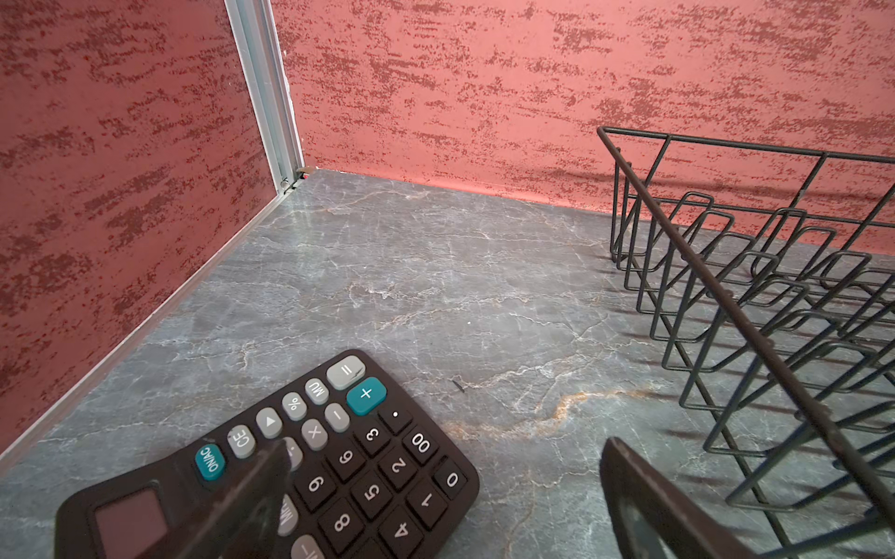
Based on this wrist cam shot, is the black calculator seen at (339, 460) left of where the TCP is now? Answer yes or no.
yes

Tell me whether the jaws would still fall short of the black calculator seen at (339, 460) once pushed 2.4 centimeters along their axis. Answer yes or no.
yes

In the end effector frame, what up/down move lines me up with the black calculator seen at (339, 460), in centimeters?
down by 6.4 centimeters

